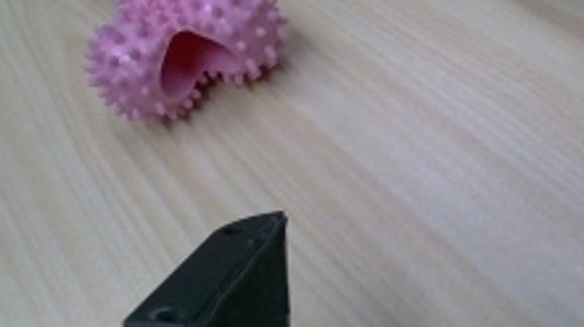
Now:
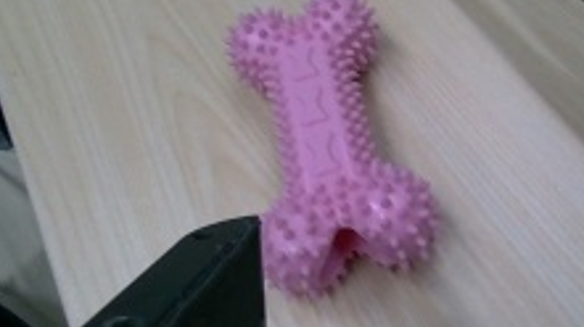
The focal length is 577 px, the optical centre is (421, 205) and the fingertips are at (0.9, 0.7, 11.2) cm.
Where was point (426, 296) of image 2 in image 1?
[287, 104]
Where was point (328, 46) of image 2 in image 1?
out of view
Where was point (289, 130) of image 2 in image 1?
out of view
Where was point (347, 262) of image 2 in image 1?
[200, 86]
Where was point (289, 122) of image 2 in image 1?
out of view
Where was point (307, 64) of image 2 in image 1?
out of view
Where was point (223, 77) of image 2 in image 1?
out of view
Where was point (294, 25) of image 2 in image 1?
out of view
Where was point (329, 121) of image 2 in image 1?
out of view
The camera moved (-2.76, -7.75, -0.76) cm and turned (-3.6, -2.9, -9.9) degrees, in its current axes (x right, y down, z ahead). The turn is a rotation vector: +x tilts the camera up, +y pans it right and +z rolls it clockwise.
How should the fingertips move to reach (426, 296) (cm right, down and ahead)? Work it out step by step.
In image 1: (287, 104)
Lens distortion: small
Without the rotation = (287, 104) rotated by (3.6, 2.9, 9.9) degrees = (338, 48)
Disparity in y = 48 - 296 = -248 px
Pixels from centre = 48 - 205 = -157 px
Depth = (focal length * move down - pixels from centre * move ahead) / disparity = (577 * (-7.75) - (-157) * (-0.76)) / (-248) = (-4471.75 - 119.32) / (-248) = -4591.07 / (-248) = 18.5 cm
Right of the camera = (x - centre x) * depth / focal length = (426 - 421) * 18.5 / 577 = 0.2 cm
Down from the camera = (y - centre y) * depth / focal length = (296 - 205) * 18.5 / 577 = 2.9 cm
Offset = (right, down, depth) - fingertips = (0.2, 2.9, 18.5) - (0.9, 0.7, 11.2) = (-0.7, 2.2, 7.3) cm
Between the fingers? no
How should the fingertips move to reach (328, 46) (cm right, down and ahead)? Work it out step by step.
In image 1: out of view, so can't triangulate
Depth ≈ 20.5 cm
Right of the camera = (x - centre x) * depth / focal length = (328 - 421) * 20.5 / 577 = -3.3 cm
Down from the camera = (y - centre y) * depth / focal length = (46 - 205) * 20.5 / 577 = -5.6 cm
Offset = (right, down, depth) - fingertips = (-3.3, -5.6, 20.5) - (0.9, 0.7, 11.2) = (-4.2, -6.3, 9.3) cm
Between the fingers? no
